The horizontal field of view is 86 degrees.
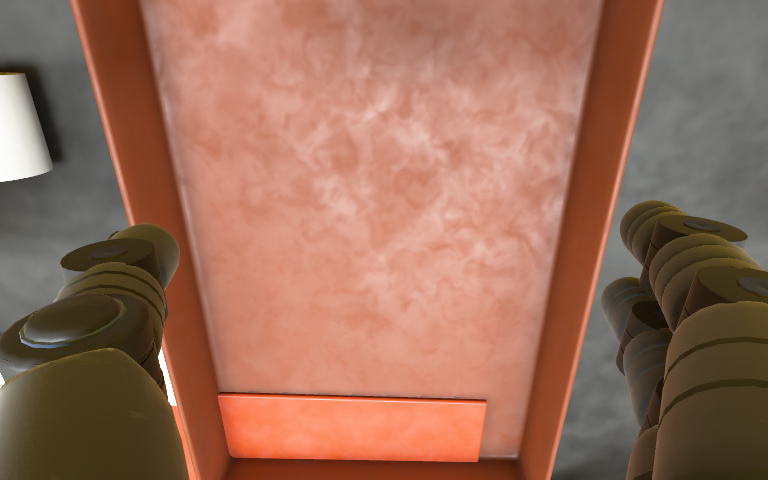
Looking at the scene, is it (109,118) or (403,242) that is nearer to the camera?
(109,118)

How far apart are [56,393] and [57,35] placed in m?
0.53

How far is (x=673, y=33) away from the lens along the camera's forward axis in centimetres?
42.5

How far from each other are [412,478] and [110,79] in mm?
643

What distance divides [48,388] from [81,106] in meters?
0.52

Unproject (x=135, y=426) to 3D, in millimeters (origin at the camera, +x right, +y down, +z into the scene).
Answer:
(-39, 30, 66)

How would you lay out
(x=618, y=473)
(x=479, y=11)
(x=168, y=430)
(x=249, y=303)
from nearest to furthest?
(x=168, y=430) → (x=479, y=11) → (x=249, y=303) → (x=618, y=473)

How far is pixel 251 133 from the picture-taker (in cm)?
46.8

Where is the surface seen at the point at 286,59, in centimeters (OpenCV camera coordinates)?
(-10.3, -19.0, 43.6)

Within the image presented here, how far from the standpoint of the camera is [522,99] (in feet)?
1.47

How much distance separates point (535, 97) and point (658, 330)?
0.38m

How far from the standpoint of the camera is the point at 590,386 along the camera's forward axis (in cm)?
61.3

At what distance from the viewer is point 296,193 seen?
1.624ft

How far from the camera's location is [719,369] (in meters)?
0.06

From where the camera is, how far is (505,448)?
659 mm

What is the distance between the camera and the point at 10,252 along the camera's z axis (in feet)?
1.78

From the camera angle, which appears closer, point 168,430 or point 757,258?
point 168,430

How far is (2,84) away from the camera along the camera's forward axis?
0.40 m

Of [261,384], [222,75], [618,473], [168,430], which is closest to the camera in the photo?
[168,430]

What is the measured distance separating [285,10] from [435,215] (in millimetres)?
273

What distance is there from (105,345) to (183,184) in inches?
18.08

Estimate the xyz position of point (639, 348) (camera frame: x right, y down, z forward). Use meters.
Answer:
(0.075, 0.032, 0.121)

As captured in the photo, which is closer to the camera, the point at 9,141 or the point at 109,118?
the point at 109,118
